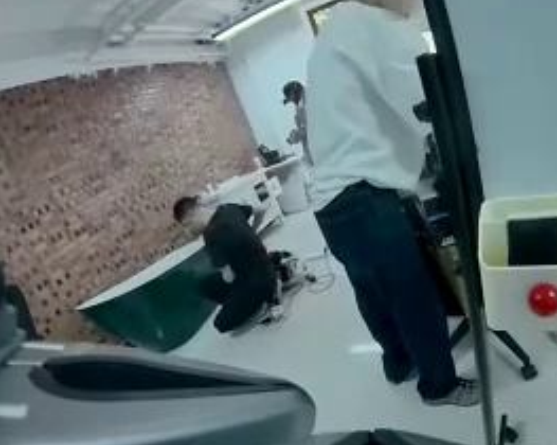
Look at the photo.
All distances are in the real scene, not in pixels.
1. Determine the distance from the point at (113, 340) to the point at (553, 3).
About 313.2 cm apart.
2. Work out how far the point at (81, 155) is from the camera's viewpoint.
It's 322.3 cm away.
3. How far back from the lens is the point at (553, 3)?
19.4 cm from the camera.
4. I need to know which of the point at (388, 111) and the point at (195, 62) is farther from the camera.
The point at (195, 62) is the more distant one.
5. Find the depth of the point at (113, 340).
259.3 cm or so.
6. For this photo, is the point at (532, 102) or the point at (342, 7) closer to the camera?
The point at (532, 102) is the nearer one.
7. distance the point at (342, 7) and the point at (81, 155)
Roughly 334.0 cm.
